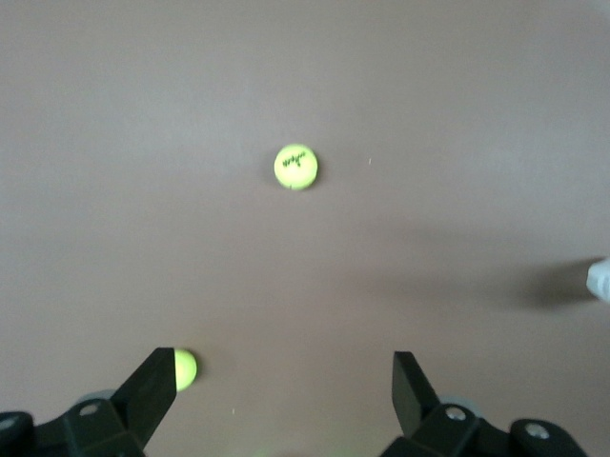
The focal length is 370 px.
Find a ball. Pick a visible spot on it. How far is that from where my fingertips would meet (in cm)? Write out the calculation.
Where the fingertips would meet: at (284, 372), depth ~ 16.4 cm
Ball: at (295, 167), depth ~ 57.0 cm
Forward = object depth - fingertip depth = 57.0 - 16.4 = 40.6 cm
Right of the fingertips ~ -0.8 cm
Down from the fingertips ~ -16.3 cm
Distance = sqrt(forward**2 + right**2 + down**2) = sqrt(40.6**2 + (-0.8)**2 + (-16.3)**2) = 43.8 cm
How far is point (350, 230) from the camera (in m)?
0.640
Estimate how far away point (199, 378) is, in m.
0.701
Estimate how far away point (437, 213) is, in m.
0.627
